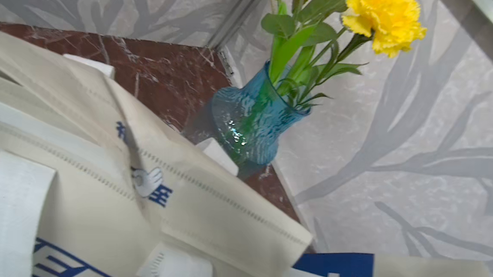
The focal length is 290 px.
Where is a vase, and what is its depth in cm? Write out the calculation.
Pixel: (246, 115)
Endpoints: (217, 91), (278, 144)
Apparent size = sqrt((278 - 217)**2 + (144 - 91)**2) = 81 px
Real size ~ 10.9 cm
Depth = focal length * real size / apparent size = 290 * 10.9 / 81 = 39.0 cm
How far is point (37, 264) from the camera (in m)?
0.14
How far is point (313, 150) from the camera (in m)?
0.56
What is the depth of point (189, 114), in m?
0.52
